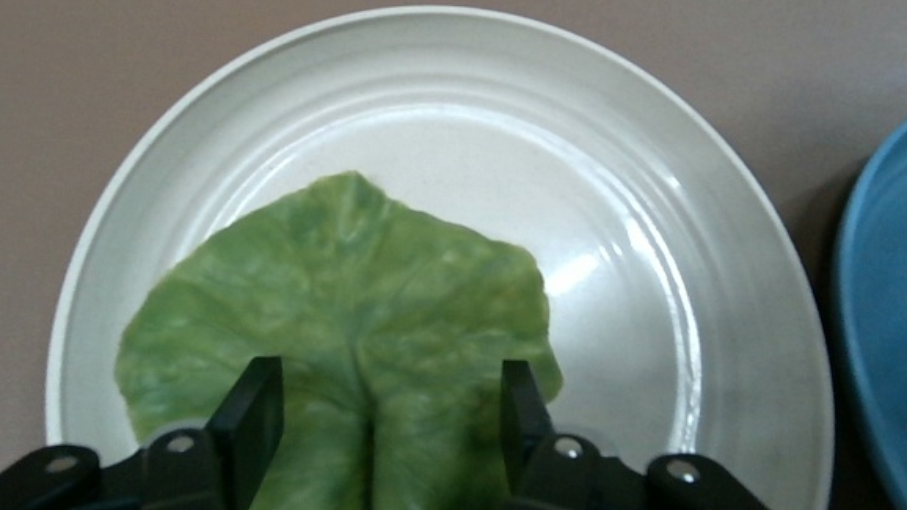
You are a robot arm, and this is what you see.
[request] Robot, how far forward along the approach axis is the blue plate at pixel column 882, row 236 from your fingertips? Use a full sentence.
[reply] The axial distance from the jaws to the blue plate at pixel column 882, row 236 is 36 mm.
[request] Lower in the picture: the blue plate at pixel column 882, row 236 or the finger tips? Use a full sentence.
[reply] In the picture, the finger tips appear lower than the blue plate at pixel column 882, row 236.
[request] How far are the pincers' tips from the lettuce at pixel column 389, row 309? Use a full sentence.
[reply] From the end effector fingertips to the lettuce at pixel column 389, row 309 it is 29 mm.
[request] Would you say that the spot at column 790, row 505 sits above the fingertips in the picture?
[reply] No.
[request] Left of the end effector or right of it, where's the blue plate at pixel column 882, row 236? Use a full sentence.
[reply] The blue plate at pixel column 882, row 236 is positioned to the gripper's right.
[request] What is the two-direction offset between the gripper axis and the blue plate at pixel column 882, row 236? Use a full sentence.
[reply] In the gripper's own frame, pointing the fingers straight at the blue plate at pixel column 882, row 236 calls for a shift of 158 mm to the right and 40 mm up.
